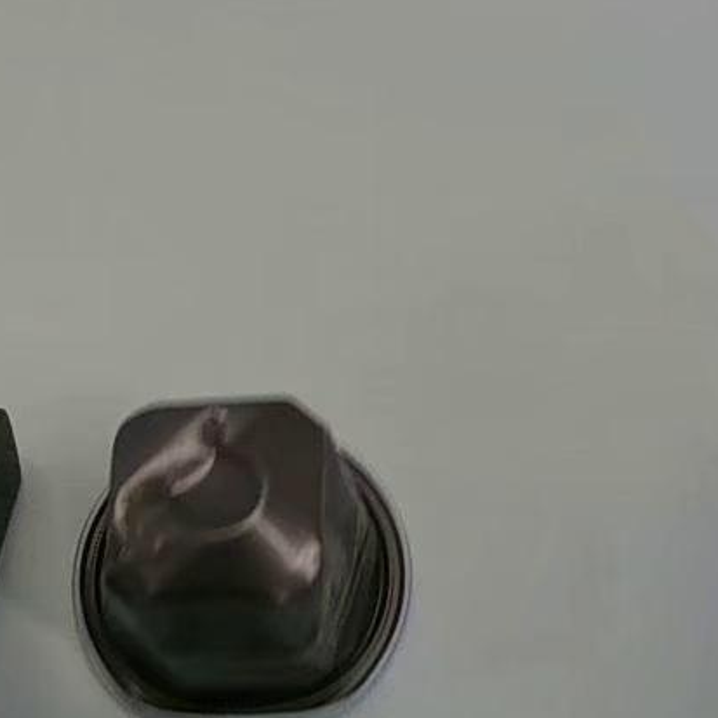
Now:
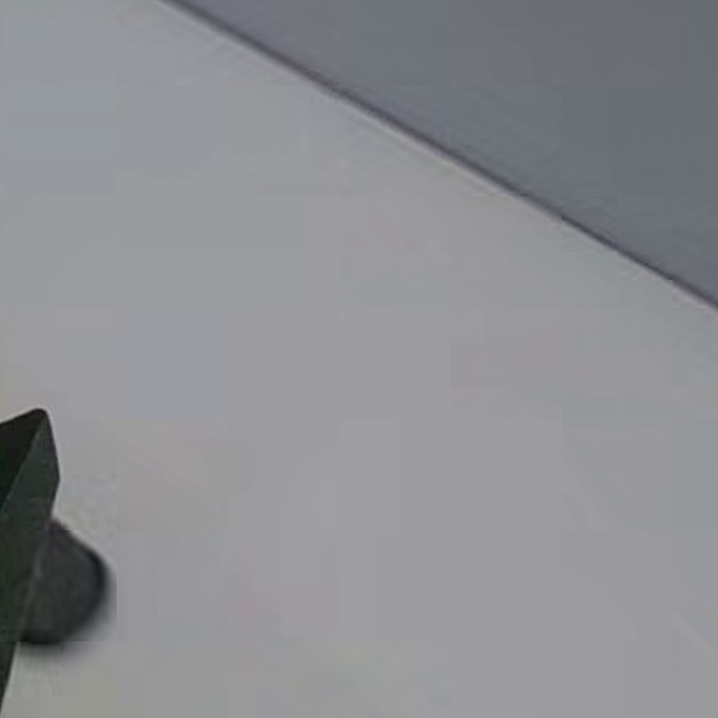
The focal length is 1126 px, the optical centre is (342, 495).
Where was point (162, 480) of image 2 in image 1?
out of view
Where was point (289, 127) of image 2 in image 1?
out of view
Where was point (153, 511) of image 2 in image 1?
out of view
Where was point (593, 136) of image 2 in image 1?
out of view
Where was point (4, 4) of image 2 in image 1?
out of view
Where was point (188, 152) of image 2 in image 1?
out of view
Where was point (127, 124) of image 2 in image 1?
out of view
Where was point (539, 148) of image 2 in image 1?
out of view
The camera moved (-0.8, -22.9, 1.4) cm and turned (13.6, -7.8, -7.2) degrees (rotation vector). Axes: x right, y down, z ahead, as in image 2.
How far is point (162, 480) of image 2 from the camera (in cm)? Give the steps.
In image 1: out of view, so can't triangulate
Estimated depth ≈ 31.8 cm
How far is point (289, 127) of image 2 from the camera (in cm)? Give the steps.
In image 1: out of view, so can't triangulate
Estimated depth ≈ 41.9 cm
